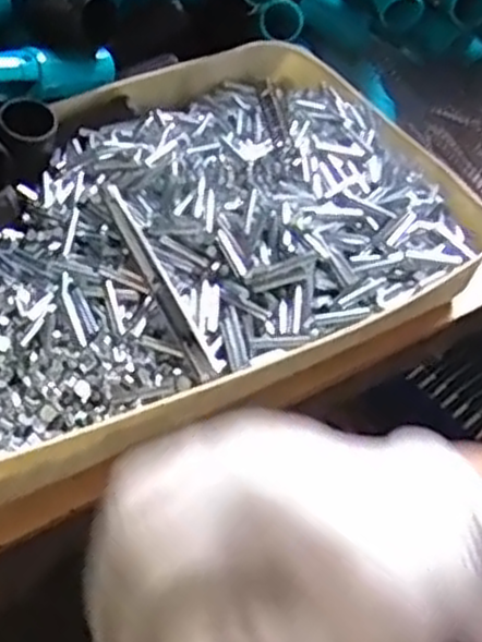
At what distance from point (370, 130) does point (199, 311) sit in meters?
0.168

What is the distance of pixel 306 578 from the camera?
25.7 cm

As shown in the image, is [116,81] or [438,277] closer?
[438,277]

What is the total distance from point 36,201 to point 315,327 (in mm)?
168

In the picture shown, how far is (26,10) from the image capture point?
48.3 centimetres

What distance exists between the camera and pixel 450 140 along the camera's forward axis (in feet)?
1.957

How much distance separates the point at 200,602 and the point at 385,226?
24.9 cm

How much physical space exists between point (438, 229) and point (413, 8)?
0.202 m

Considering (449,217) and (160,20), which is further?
(160,20)

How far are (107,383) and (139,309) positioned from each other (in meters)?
0.045

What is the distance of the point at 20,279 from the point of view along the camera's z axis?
1.341 feet

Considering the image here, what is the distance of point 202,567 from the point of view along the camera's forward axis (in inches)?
9.97

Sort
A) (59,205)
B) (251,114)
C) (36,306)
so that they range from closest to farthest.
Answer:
(36,306)
(59,205)
(251,114)

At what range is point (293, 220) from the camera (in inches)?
16.56

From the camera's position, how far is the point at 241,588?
0.254 meters

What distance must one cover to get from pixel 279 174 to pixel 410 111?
201 millimetres

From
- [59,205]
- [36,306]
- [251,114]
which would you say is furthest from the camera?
[251,114]

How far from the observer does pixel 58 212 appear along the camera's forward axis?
1.435 ft

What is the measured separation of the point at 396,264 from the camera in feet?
1.427

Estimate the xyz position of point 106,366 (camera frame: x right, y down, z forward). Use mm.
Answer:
(-61, 20, 378)

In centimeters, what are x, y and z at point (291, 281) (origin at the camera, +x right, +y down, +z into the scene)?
(2.4, -2.0, 41.2)

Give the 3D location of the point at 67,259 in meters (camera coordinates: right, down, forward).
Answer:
(-0.089, -0.031, 0.417)
